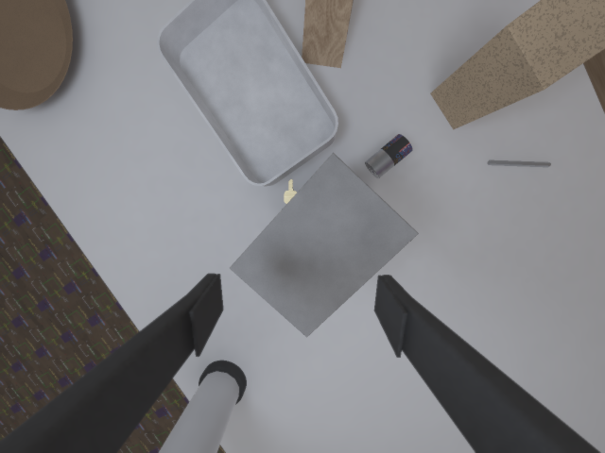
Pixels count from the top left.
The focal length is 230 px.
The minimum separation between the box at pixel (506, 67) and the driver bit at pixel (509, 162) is 0.07 meters.
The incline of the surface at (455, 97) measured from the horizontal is 90 degrees.
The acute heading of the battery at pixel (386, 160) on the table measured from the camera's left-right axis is 40 degrees.
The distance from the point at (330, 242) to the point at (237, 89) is 0.33 meters.
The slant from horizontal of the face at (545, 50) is 0 degrees.
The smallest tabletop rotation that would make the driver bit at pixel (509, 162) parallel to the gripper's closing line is 2 degrees.
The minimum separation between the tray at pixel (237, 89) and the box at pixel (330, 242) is 0.03 meters.
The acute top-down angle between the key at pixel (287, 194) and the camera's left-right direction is 87 degrees.
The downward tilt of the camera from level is 79 degrees.
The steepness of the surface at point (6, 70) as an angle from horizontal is 0 degrees.
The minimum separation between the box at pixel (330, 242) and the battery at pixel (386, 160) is 0.04 meters.
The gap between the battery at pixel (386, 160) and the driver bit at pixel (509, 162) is 0.12 meters.
